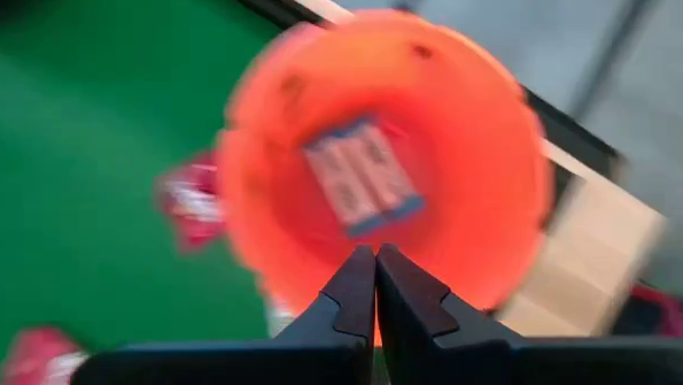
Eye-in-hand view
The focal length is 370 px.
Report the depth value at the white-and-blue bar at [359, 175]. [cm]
~31.0 cm

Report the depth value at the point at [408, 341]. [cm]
~7.1 cm

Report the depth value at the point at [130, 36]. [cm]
~30.8 cm

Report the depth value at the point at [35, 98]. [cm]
~30.1 cm

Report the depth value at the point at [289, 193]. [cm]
~31.0 cm

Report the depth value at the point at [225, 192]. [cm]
~19.0 cm

